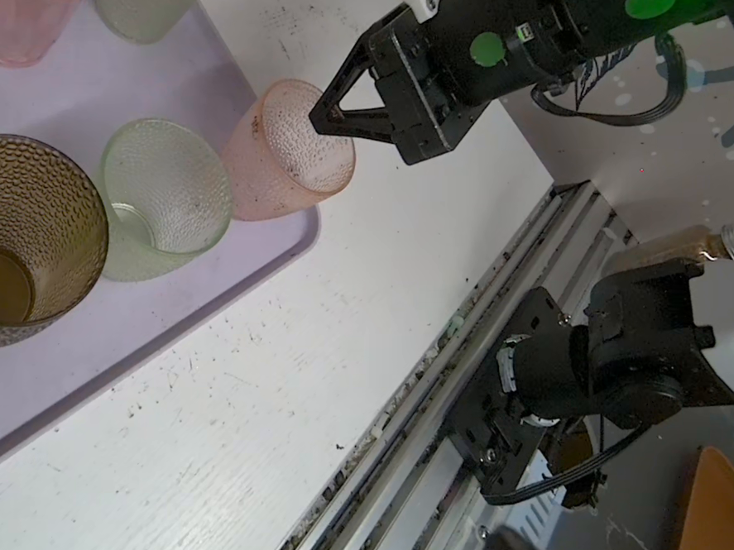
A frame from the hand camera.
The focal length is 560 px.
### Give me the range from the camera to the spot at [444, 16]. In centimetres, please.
29

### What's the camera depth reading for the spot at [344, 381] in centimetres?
41

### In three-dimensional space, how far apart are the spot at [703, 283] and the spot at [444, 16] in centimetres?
24

